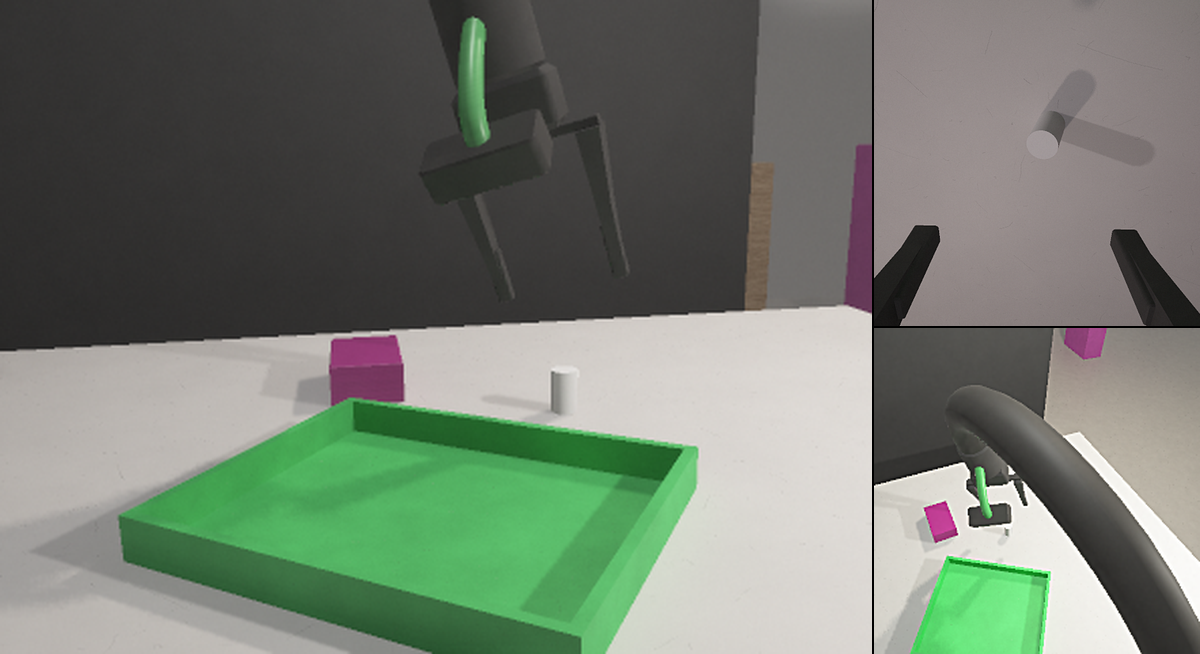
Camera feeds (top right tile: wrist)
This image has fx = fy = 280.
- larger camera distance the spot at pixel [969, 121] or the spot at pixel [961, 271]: the spot at pixel [961, 271]
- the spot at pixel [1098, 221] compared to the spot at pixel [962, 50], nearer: the spot at pixel [962, 50]
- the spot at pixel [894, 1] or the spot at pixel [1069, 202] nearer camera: the spot at pixel [894, 1]
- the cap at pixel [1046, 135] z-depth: 144 millimetres
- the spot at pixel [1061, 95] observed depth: 161 millimetres
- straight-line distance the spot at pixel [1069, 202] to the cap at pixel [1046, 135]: 73 millimetres
